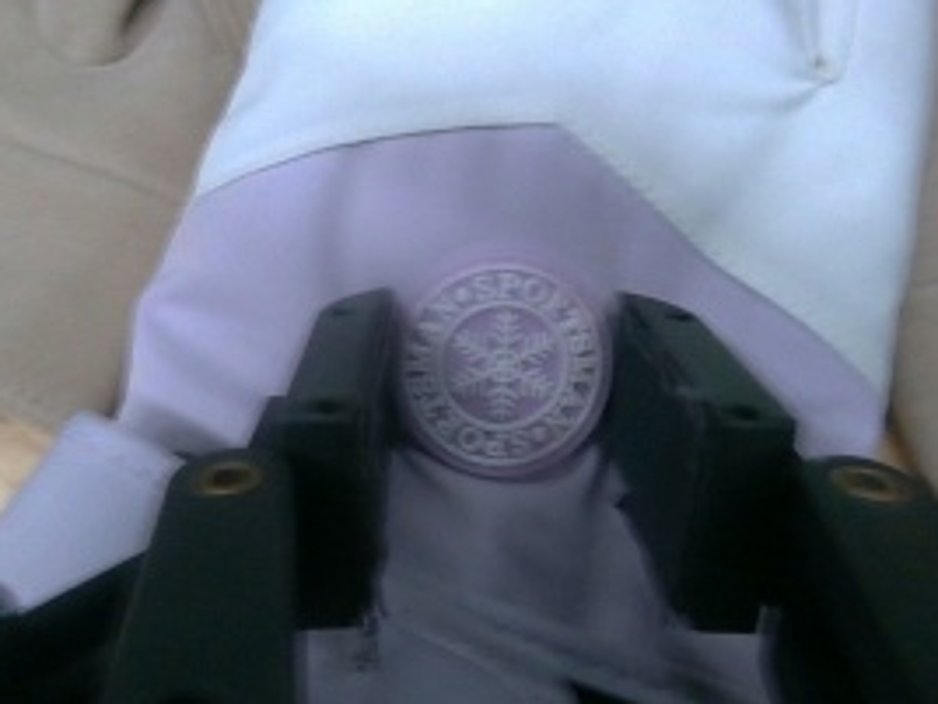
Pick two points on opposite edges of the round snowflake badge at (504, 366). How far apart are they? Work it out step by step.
Physical span ≈ 2.6 cm
Edge pixels: (504, 267), (504, 474)
Span in pixels = 474 - 267 = 207 px
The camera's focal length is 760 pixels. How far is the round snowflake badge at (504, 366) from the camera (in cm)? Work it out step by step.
Distance from the camera = focal length × physical span / span in pixels = 760 × 2.6 / 207 = 9.5 cm
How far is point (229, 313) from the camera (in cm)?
10.1
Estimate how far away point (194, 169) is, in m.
0.14
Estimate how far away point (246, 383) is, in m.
0.10
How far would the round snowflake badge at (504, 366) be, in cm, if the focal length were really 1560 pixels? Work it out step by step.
Distance from the camera = focal length × physical span / span in pixels = 1560 × 2.6 / 207 = 19.6 cm
